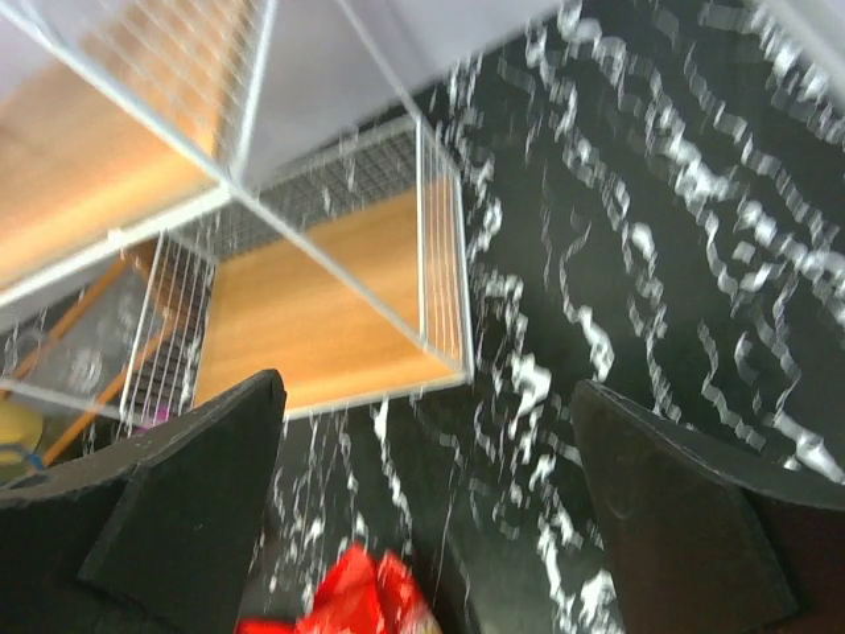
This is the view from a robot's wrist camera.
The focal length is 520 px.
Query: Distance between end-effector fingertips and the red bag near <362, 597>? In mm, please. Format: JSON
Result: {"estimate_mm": 227}
